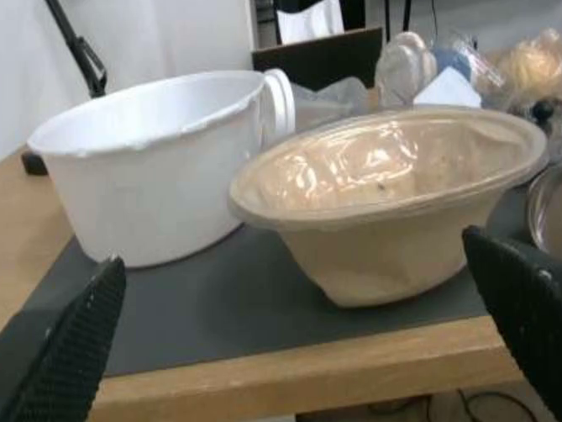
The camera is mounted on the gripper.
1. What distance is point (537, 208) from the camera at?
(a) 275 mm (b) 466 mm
a
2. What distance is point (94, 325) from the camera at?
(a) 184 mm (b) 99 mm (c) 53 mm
b
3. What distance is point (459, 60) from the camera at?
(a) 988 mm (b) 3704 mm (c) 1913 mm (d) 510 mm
d
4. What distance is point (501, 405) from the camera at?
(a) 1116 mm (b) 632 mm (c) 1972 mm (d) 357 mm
a
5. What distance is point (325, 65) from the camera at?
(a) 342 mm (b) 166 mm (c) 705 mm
c
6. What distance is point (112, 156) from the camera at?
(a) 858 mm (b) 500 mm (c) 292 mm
c
